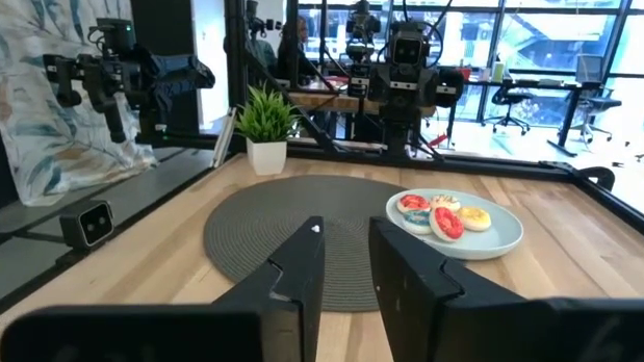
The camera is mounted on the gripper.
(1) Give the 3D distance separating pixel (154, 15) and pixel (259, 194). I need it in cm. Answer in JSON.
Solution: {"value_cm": 306.4}
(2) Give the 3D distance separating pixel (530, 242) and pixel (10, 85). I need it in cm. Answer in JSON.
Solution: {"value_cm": 284.8}
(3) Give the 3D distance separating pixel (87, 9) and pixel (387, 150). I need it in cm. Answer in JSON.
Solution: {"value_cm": 276.8}
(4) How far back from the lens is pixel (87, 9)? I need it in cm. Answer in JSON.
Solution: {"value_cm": 242.7}
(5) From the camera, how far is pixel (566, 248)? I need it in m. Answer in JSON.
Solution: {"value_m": 0.455}
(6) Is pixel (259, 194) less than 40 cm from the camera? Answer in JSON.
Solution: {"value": false}
